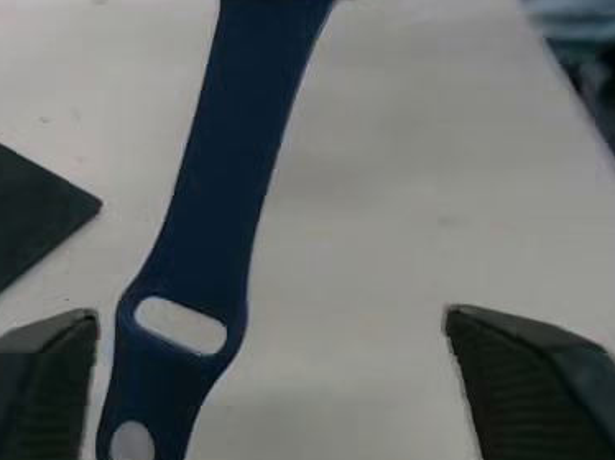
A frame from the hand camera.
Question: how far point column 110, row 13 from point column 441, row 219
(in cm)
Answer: approx 18.1 cm

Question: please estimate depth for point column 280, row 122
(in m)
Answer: I'd say 0.108 m.

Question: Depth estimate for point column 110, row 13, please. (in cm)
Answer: I'd say 29.5 cm.

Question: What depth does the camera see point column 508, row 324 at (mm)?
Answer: Approximately 93 mm.

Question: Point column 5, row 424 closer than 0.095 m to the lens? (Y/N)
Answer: Y

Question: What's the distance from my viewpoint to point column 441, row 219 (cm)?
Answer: Its depth is about 22.6 cm.

